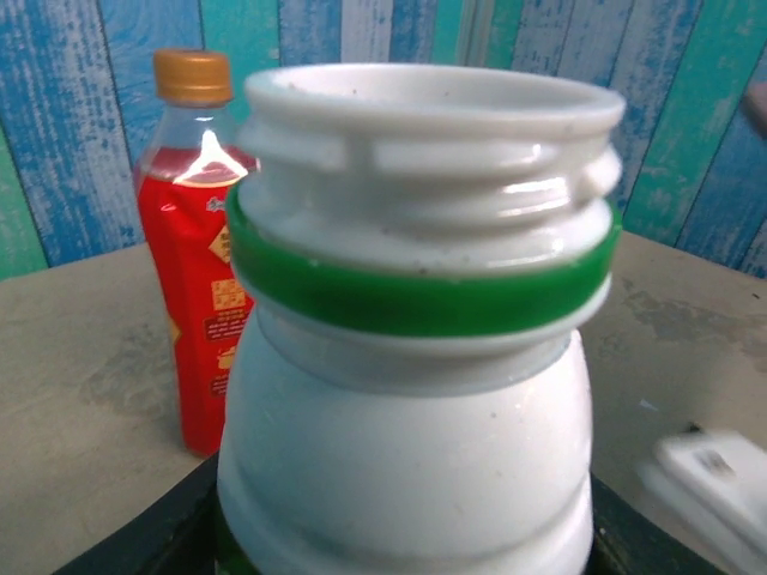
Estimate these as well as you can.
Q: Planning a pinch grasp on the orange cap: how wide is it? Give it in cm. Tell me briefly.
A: Close to 2.9cm.
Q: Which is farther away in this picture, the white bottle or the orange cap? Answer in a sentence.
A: The orange cap is the more distant one.
